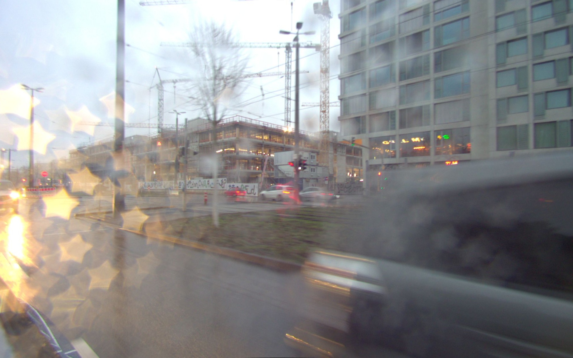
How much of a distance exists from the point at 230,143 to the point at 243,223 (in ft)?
204

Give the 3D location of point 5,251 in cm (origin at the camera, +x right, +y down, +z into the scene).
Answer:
(-642, 165, 690)

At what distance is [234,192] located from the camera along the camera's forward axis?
1725 inches

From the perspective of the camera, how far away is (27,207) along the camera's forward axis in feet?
111

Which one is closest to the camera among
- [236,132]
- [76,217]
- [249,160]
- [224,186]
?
[76,217]

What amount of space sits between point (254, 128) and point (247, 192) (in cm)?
2760

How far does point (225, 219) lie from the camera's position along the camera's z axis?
1205 centimetres

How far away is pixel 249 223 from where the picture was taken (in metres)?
10.7

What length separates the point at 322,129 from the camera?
7516 cm

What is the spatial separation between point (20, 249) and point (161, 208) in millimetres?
9621

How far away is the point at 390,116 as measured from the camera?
3994 centimetres

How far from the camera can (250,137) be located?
237 feet

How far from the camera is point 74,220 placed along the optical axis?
1300 cm

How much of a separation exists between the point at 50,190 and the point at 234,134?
1932 inches

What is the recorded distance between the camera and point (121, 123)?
41.9ft

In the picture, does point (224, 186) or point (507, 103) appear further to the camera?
point (224, 186)

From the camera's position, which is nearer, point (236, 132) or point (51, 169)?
point (51, 169)

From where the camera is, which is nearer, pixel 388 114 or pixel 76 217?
pixel 76 217

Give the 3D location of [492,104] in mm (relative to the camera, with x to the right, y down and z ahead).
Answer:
(21647, -7344, 30575)

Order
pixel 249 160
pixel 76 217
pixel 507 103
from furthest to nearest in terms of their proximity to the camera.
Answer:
pixel 249 160 → pixel 507 103 → pixel 76 217

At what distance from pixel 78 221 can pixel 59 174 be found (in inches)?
1131

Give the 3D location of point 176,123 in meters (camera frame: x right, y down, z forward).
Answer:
(-15.88, -8.04, 44.97)

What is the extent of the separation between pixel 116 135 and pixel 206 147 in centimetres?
6798
